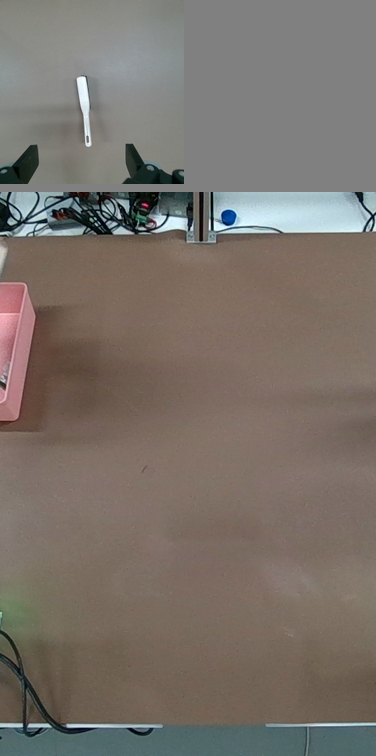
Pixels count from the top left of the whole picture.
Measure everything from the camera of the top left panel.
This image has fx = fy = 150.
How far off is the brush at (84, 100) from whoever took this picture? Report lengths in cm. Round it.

60

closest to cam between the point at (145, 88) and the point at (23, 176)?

point at (23, 176)

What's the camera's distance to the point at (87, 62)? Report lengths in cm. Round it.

63

